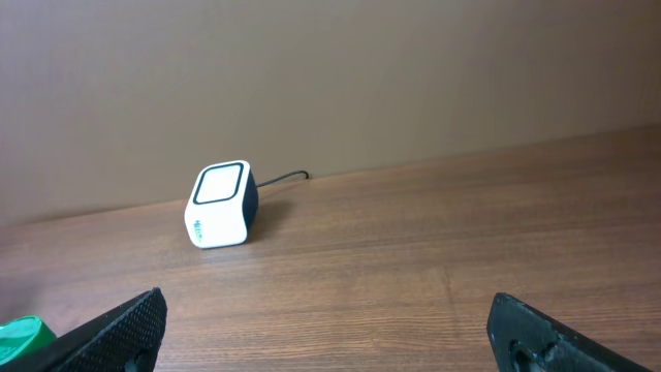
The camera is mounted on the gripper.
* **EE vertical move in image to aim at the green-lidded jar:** down
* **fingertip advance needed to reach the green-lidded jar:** 13.1 centimeters
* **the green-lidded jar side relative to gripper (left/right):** left
